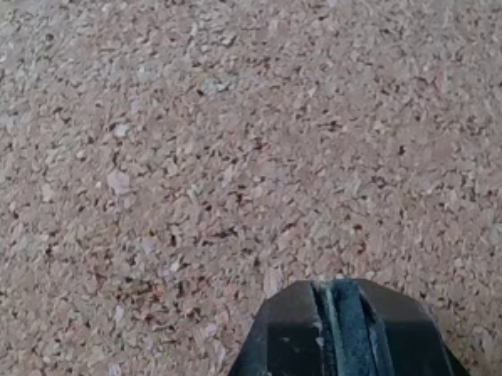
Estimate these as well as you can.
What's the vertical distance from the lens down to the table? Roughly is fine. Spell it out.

Ten centimetres

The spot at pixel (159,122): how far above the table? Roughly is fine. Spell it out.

Zero centimetres

